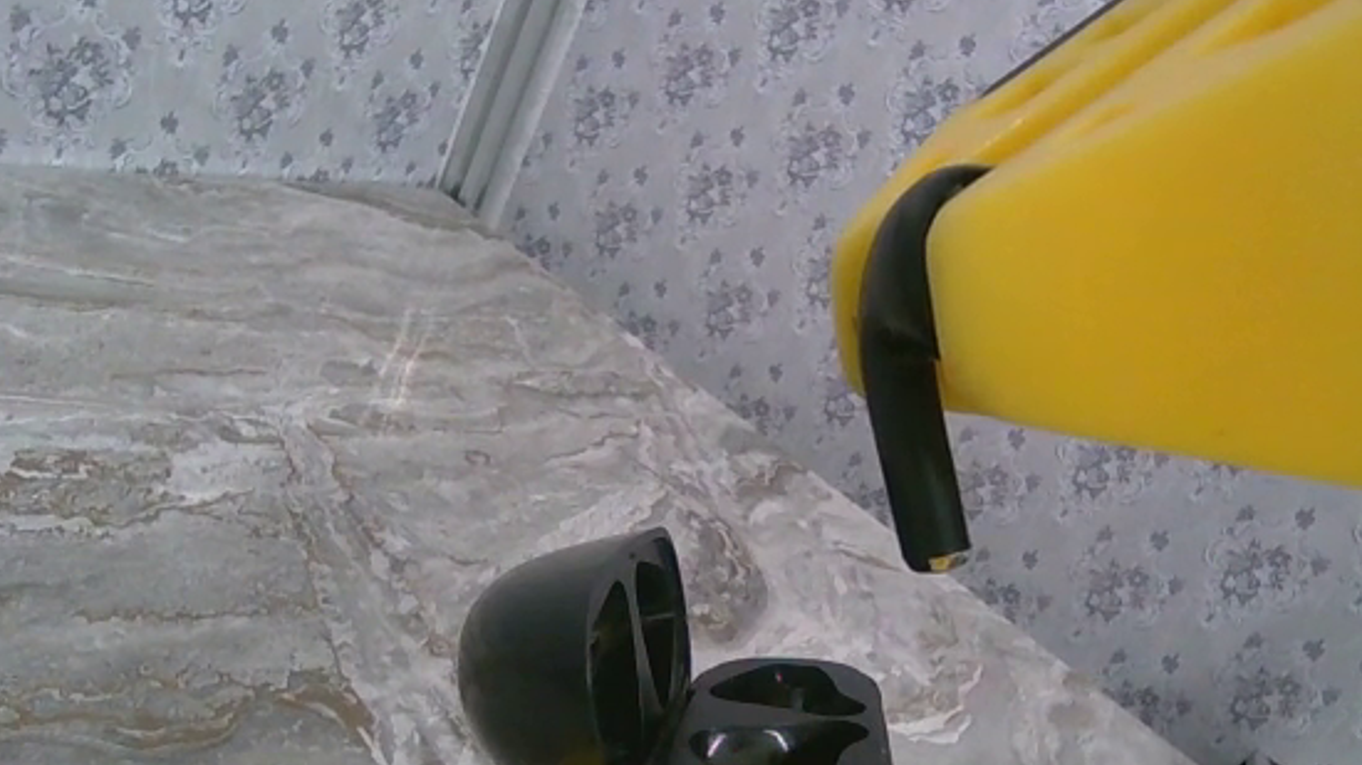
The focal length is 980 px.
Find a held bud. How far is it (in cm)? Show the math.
Location: (907, 394)
Edge pixels: (908, 562), (926, 179)
Size in the image = sqrt((926 - 908)^2 + (562 - 179)^2) = 383 px
Actual size ≈ 3.1 cm
Distance = focal length * actual size / size in the image = 980 * 3.1 / 383 = 7.9 cm
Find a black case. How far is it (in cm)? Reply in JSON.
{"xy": [778, 756], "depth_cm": 8.5}
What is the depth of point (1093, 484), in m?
0.658
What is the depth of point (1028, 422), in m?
0.070
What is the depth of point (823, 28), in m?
0.667
